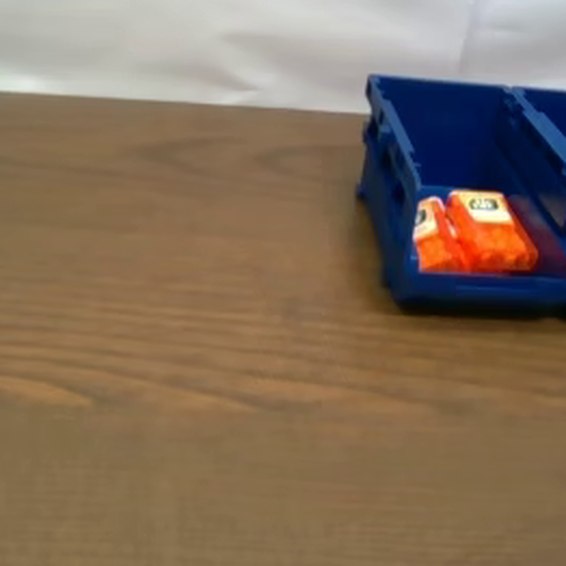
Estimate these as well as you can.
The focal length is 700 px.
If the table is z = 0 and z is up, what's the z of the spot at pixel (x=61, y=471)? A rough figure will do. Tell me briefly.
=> Its height is 0 cm.
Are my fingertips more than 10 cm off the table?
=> Yes.
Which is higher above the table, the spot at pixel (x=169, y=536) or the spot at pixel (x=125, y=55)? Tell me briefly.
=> The spot at pixel (x=125, y=55) is higher.
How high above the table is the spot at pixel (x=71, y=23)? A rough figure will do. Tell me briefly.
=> Its height is 7 cm.
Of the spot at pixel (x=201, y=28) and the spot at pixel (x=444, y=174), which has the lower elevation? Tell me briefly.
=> It's the spot at pixel (x=444, y=174).
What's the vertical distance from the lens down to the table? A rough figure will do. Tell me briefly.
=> The camera is at 25 cm.
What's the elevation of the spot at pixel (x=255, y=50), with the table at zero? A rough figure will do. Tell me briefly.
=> It's 5 cm up.
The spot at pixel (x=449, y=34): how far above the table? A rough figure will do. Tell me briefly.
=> It's 8 cm up.
